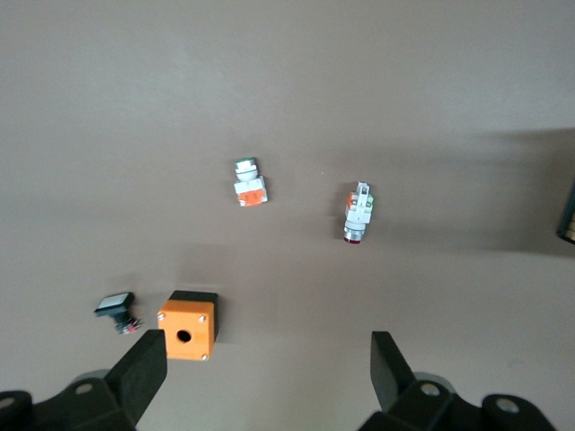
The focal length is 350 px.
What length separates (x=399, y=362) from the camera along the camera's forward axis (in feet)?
0.403

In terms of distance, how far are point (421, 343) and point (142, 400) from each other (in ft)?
1.729

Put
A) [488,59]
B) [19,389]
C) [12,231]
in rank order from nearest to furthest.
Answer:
[488,59]
[12,231]
[19,389]

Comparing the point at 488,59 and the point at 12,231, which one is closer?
the point at 488,59

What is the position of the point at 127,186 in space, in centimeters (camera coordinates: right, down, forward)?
(-23.6, -4.8, 50.1)

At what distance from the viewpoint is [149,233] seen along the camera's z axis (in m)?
0.520

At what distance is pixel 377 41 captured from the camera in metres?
0.443

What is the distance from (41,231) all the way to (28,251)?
43 mm

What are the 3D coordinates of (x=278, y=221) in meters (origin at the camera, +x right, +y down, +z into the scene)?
(-0.017, 0.003, 0.510)

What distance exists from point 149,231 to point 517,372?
0.634 meters

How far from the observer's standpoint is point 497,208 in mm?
498

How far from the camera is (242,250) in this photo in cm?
52.4

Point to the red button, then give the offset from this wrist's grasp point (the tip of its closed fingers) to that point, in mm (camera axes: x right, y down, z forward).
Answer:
(359, 212), offset (103, -72, 301)

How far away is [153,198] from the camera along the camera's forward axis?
1.657 ft

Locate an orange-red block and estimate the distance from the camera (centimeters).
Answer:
(250, 183), 46.8 centimeters

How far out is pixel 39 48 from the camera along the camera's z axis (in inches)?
17.80

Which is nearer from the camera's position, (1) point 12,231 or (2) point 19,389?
(1) point 12,231

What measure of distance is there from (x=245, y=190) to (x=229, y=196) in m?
0.042

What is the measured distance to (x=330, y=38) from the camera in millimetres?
443
